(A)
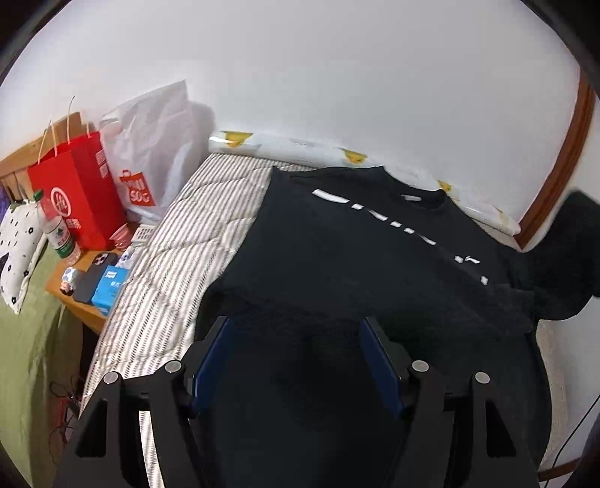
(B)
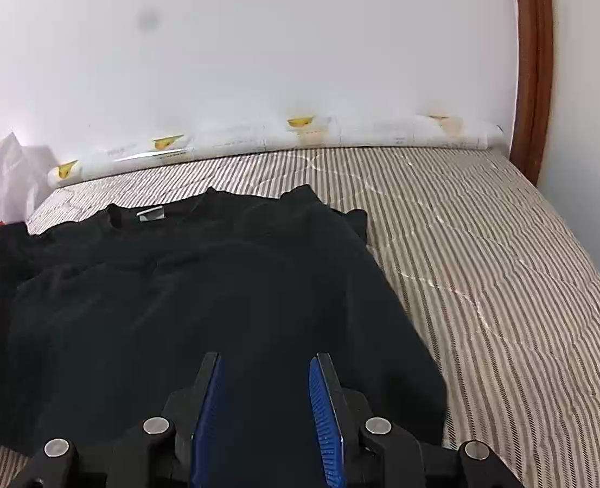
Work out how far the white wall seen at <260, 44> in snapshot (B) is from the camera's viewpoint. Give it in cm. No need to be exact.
It's roughly 51 centimetres from the lens.
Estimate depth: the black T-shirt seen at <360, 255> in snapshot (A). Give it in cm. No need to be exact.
Roughly 28 centimetres from the viewpoint.
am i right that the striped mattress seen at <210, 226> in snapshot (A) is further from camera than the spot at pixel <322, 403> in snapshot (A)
Yes.
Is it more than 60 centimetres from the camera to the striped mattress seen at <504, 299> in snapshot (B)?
No.
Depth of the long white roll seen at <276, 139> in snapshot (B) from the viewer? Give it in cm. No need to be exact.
Depth: 55 centimetres.
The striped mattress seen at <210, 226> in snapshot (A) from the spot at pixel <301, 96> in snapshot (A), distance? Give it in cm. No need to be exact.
~32 centimetres
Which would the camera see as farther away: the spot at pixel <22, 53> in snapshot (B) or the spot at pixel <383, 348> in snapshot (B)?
I'd go with the spot at pixel <22, 53> in snapshot (B).
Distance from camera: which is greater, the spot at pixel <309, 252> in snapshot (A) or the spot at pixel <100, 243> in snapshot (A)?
That would be the spot at pixel <100, 243> in snapshot (A).
